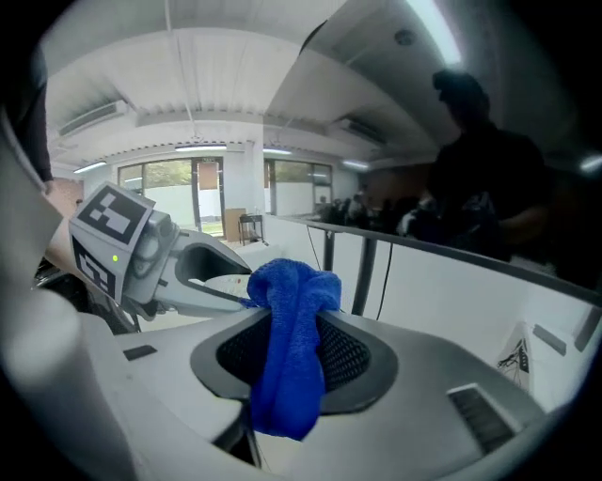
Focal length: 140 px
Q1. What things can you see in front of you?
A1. I can see a blue cloth, gripper parts, a large dark reflective panel, and windows in the background.

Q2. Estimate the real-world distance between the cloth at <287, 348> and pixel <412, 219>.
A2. 9.9 in.

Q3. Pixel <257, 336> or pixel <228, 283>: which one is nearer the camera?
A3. Pixel <257, 336>.

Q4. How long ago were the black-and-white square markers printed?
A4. I can't tell from the photo when the markers were printed.

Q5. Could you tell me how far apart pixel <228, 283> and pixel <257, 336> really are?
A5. 4.4 in.

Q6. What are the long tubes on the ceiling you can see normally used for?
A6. Lighting the room

